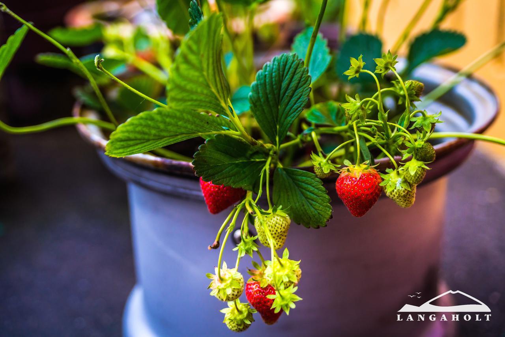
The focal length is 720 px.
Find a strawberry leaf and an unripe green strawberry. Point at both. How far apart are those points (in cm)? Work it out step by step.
Strawberry leaf: pixel (162, 130), depth ≈ 47.6 cm
Unripe green strawberry: pixel (274, 228), depth ≈ 49.7 cm
Gap in the image plane ≈ 10.0 cm
Depth gap = 49.7 − 47.6 = 2.1 cm
Straight-line distance = √(gap in the image plane² + depth gap²) = √(10.0² + 2.1²) = 10.2 cm
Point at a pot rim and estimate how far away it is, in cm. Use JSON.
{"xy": [187, 166], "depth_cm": 57.6}
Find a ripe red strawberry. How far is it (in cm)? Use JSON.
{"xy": [359, 188], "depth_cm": 49.1}
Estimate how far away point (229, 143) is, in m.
0.51
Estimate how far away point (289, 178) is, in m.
0.53
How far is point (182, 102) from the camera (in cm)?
47.4
